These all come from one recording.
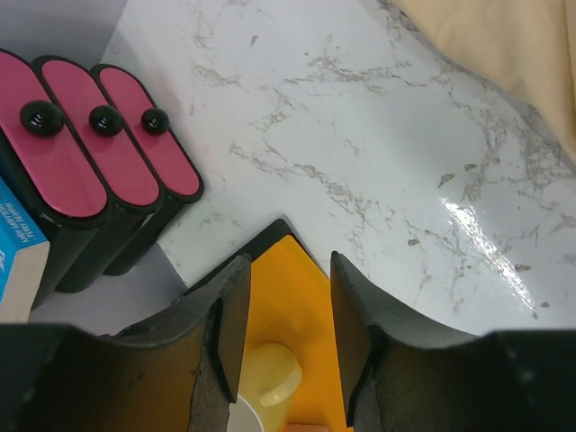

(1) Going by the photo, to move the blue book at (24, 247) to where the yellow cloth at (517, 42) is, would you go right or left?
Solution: right
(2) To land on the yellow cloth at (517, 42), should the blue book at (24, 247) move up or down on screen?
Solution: up
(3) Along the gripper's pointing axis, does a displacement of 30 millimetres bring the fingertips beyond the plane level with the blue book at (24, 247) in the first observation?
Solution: no
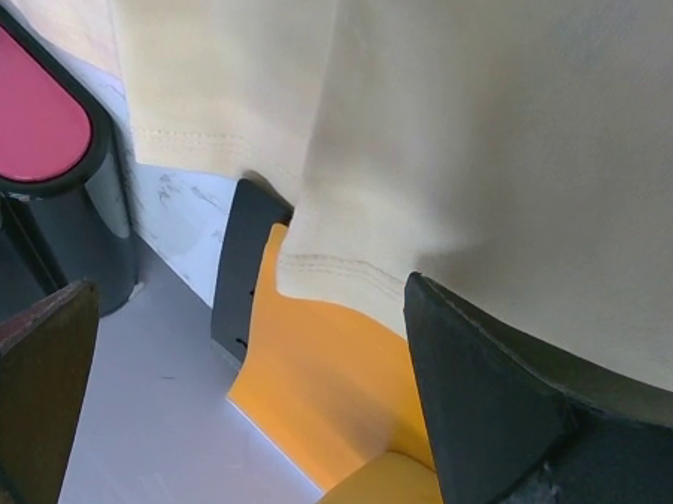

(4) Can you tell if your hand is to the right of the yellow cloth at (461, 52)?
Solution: no
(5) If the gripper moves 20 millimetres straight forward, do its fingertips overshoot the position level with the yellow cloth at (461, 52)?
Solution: yes
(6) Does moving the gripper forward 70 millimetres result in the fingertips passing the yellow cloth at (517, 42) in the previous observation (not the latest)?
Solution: no
